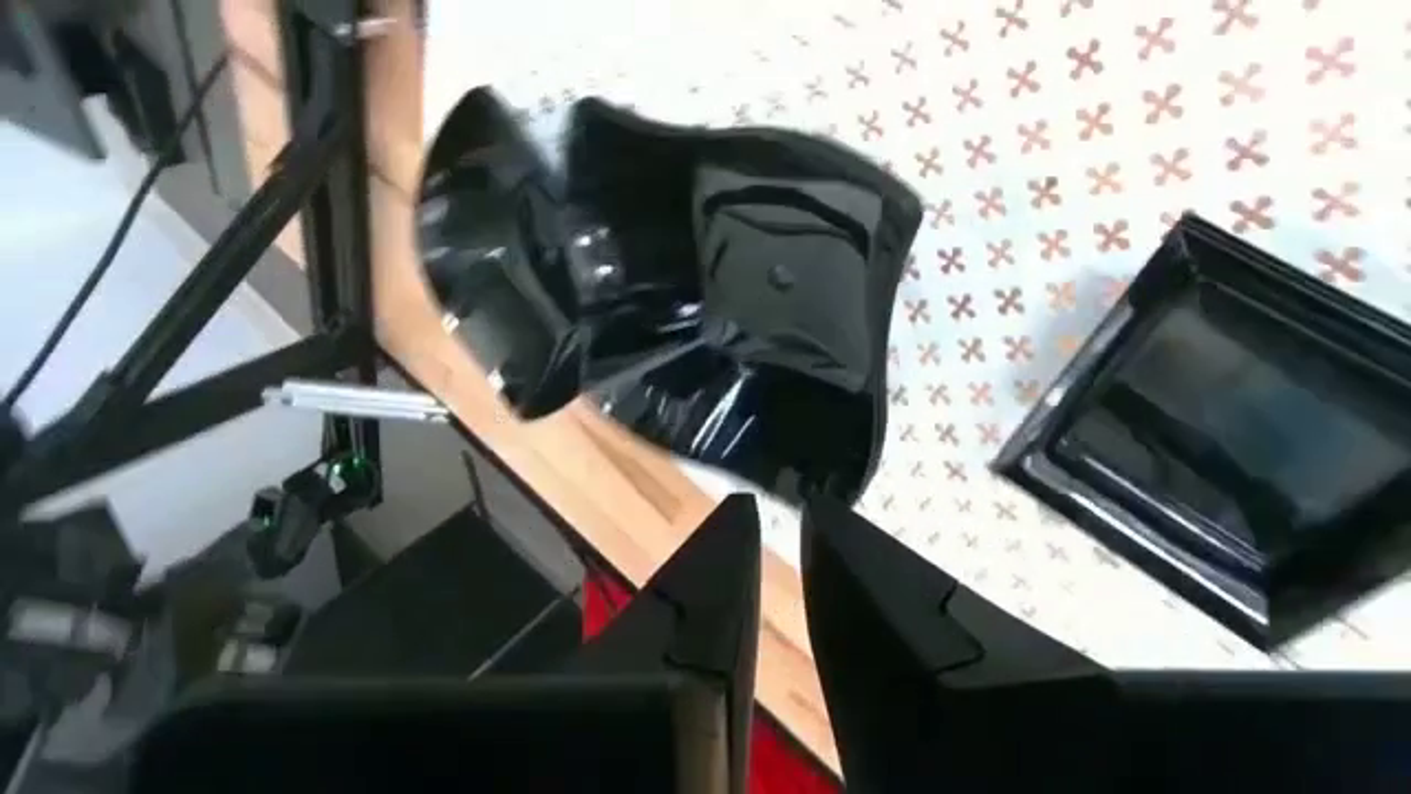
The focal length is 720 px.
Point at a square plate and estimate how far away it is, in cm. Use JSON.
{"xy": [1202, 420], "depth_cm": 12.8}
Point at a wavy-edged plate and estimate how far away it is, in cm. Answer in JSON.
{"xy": [686, 279], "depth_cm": 19.7}
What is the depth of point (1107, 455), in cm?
14.1
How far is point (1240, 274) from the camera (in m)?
0.113
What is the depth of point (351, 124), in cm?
52.0
